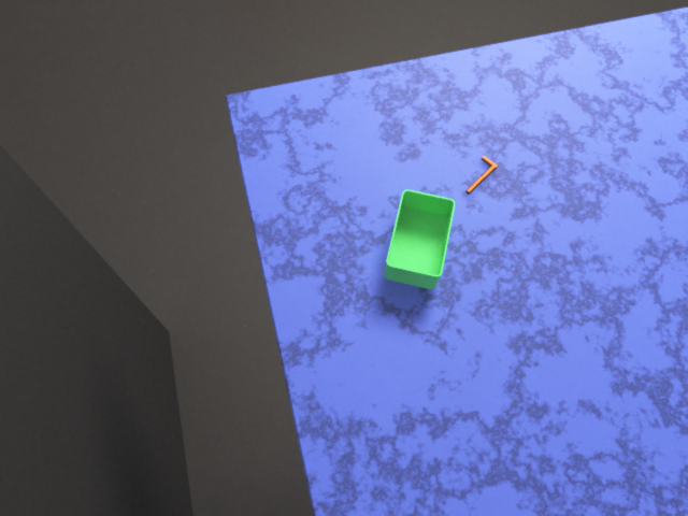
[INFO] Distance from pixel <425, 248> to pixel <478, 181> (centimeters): 12.1 cm
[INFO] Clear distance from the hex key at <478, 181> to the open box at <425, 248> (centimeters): 4.3 cm
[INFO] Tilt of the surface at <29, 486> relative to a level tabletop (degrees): 90°
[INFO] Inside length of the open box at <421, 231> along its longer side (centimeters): 10.1 cm
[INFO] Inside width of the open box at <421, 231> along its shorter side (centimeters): 6.1 cm
